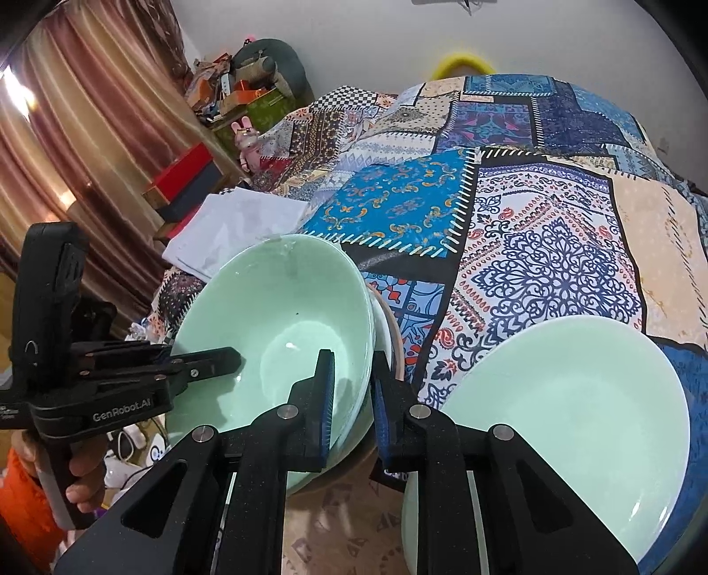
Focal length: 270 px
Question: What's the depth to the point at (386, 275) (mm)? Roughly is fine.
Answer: The depth is 228 mm.

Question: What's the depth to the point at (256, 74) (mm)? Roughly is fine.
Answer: The depth is 1117 mm.

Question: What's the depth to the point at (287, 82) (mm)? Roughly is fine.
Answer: The depth is 1164 mm.

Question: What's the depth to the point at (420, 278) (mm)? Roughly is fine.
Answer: The depth is 214 mm.

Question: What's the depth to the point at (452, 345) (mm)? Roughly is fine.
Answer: The depth is 168 mm.

